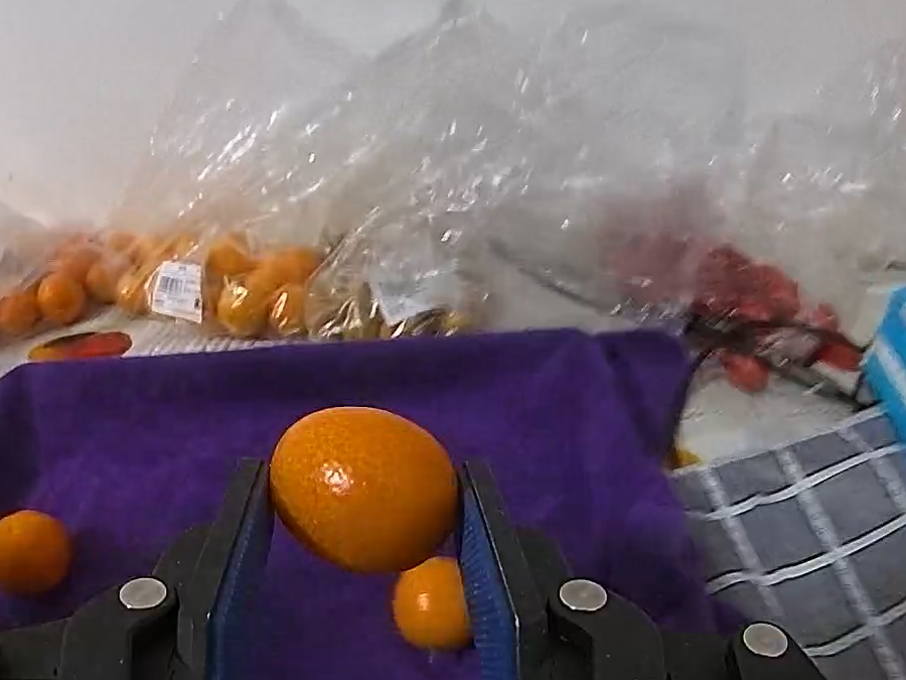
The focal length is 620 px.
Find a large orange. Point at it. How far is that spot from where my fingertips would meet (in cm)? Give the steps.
Where the fingertips would meet: at (369, 490), depth ≈ 12.9 cm
Large orange: at (364, 486), depth ≈ 10.1 cm
Forward = object depth - fingertip depth = 10.1 - 12.9 = -2.8 cm
Right of the fingertips ≈ -0.1 cm
Down from the fingertips ≈ -0.9 cm
Total distance = √(forward² + right² + down²) = √((-2.8)² + (-0.1)² + (-0.9)²) = 2.9 cm
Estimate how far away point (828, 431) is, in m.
0.235
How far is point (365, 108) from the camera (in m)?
0.380
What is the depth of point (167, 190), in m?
0.411
